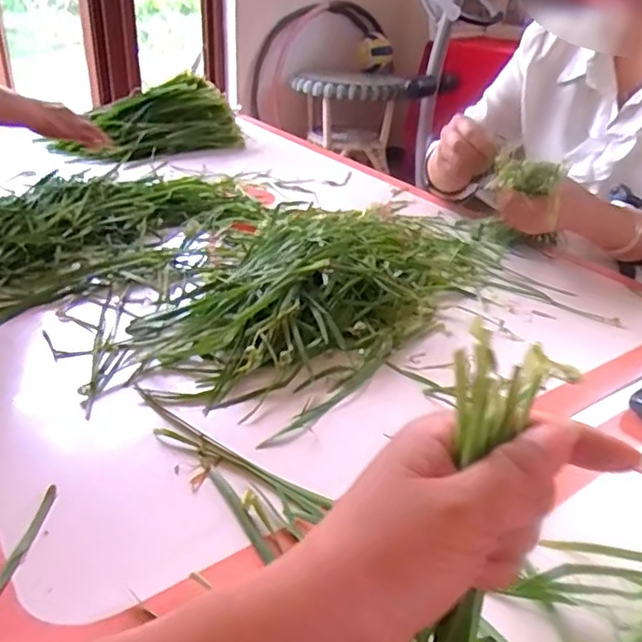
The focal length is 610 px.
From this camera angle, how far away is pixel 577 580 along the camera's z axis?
369mm

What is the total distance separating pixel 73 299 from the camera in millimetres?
667

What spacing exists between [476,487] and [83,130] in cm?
90.1

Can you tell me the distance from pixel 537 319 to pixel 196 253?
41.8 cm

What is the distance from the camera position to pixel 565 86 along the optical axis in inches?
37.43

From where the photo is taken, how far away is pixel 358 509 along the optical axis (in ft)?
0.72

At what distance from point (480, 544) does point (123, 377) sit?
40.9 centimetres

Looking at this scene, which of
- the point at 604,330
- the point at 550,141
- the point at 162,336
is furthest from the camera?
the point at 550,141

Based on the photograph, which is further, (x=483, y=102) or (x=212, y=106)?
(x=212, y=106)

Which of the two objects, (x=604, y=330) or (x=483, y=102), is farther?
(x=483, y=102)

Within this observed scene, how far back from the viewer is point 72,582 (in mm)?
371

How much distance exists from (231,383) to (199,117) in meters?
0.86

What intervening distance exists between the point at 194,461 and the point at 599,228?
0.58 m

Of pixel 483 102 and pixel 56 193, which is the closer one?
pixel 56 193

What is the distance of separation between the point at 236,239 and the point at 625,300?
0.49 metres

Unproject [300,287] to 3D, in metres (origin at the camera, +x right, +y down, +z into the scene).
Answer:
(-0.021, -0.034, 0.618)

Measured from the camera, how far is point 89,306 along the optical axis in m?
0.66

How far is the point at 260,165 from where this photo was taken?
3.701ft

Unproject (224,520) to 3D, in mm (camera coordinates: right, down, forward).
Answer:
(-67, 138, 418)

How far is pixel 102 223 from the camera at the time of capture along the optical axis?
802 millimetres

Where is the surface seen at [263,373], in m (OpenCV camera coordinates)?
(-0.051, 0.047, 0.541)

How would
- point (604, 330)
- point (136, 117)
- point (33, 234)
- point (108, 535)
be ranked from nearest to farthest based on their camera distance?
point (108, 535), point (604, 330), point (33, 234), point (136, 117)

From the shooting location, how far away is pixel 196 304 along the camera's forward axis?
64.7 cm
